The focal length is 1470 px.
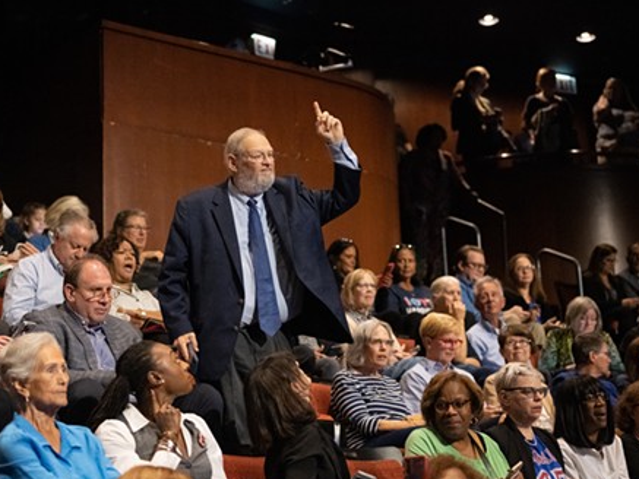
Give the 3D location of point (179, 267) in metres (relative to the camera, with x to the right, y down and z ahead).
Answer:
(-0.48, 0.10, 5.04)

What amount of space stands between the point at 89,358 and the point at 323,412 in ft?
4.75

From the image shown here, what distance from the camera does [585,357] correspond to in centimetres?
690

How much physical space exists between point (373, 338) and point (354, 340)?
9 cm

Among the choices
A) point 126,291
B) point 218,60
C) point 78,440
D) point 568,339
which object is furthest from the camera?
point 218,60

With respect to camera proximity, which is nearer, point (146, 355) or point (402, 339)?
point (146, 355)

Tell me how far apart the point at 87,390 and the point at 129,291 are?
191cm

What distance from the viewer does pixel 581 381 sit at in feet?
18.2

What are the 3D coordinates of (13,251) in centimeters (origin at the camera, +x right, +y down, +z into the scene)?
(-144, 6, 689)

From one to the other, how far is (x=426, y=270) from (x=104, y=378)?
5849mm

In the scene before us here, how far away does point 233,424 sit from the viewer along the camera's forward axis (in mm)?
4901

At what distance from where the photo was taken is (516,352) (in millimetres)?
6943

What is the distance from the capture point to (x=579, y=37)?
13.7 meters

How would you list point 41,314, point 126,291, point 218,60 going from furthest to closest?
point 218,60 > point 126,291 > point 41,314

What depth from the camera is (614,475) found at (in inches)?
217

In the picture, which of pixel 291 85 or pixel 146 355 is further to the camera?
pixel 291 85

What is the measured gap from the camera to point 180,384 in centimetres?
441

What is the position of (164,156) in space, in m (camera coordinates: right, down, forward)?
(-0.95, -0.51, 8.93)

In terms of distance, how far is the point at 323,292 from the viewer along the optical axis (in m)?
5.04

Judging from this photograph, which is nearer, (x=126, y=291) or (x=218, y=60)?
(x=126, y=291)

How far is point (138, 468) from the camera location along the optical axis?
3.13m

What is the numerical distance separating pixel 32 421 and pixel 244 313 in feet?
4.05

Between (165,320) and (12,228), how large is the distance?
303cm
